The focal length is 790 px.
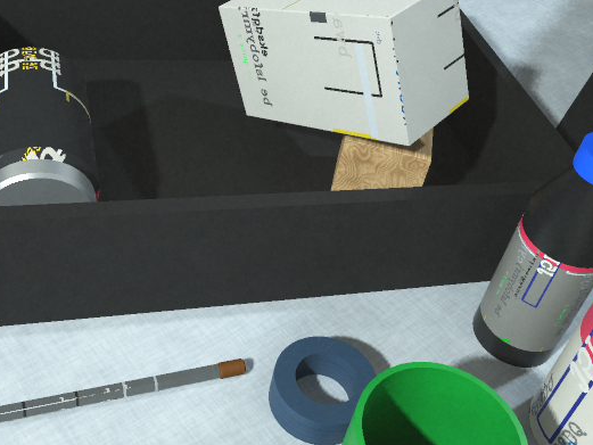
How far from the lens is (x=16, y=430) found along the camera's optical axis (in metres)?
0.375

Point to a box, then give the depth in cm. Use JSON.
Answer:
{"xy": [349, 52], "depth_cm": 44.1}

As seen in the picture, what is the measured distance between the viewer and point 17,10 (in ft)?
1.841

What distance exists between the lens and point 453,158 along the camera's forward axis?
590 mm

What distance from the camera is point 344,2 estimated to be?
0.447 metres

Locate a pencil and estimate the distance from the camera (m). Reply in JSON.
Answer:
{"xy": [101, 394], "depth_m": 0.388}

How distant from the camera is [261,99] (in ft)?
1.691

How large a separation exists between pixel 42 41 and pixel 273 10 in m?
0.209

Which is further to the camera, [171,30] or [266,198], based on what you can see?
[171,30]

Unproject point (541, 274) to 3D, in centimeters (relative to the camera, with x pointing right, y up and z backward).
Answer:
(12.7, -2.7, -41.0)

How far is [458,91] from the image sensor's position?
473 millimetres

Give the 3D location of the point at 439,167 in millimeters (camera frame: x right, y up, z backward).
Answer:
(105, 40, -579)

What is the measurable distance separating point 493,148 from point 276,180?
159mm

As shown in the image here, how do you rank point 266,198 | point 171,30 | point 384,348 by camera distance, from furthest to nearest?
point 171,30 → point 384,348 → point 266,198

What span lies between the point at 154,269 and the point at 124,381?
0.194 feet

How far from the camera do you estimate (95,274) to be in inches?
16.05

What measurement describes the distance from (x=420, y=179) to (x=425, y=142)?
0.024m

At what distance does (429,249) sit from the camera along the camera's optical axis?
1.527 feet
